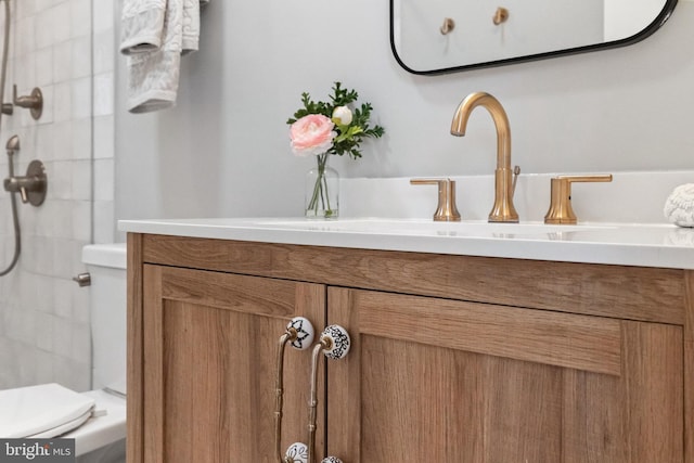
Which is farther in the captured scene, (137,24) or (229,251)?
(137,24)

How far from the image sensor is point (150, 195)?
1918mm

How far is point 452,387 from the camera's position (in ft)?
2.23

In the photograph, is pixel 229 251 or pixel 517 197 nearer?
pixel 229 251

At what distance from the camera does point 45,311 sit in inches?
85.7

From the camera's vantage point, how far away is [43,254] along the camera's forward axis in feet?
7.23

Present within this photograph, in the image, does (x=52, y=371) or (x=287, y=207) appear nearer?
(x=287, y=207)

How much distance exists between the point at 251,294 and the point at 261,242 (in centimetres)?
8

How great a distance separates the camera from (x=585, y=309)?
595mm

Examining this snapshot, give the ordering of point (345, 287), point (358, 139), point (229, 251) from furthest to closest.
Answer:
1. point (358, 139)
2. point (229, 251)
3. point (345, 287)

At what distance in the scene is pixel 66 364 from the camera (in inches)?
82.4

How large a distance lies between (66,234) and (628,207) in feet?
5.96

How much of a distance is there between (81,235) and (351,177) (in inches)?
46.0

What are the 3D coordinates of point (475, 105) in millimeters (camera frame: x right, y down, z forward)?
(208, -204, 1025)

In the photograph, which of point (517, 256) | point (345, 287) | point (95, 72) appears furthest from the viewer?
point (95, 72)

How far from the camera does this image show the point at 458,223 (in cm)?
109

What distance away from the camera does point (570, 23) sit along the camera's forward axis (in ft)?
3.50

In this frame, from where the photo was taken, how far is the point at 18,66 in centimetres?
227

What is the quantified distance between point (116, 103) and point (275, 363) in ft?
4.87

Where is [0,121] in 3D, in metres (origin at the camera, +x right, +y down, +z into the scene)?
(-1.26, -0.40, 2.30)

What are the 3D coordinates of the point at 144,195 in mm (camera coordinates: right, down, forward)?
(-619, -110, 1937)

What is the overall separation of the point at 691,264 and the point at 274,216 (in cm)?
110

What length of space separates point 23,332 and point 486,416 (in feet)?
6.73
